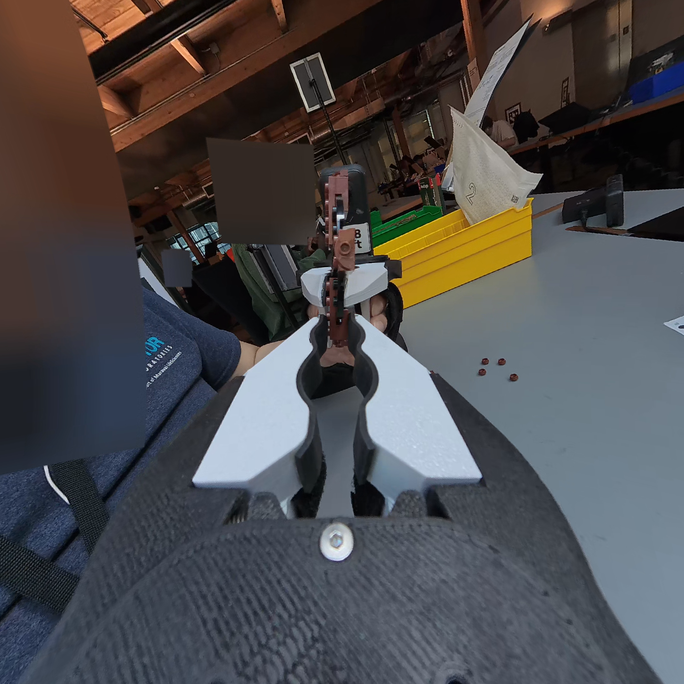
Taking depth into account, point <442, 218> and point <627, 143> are 207 cm apart.
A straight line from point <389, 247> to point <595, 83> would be 735 cm long.
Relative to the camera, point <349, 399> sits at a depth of 40 cm.
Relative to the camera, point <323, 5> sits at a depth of 381 cm.
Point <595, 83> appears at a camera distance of 496 cm.
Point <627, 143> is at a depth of 176 cm.
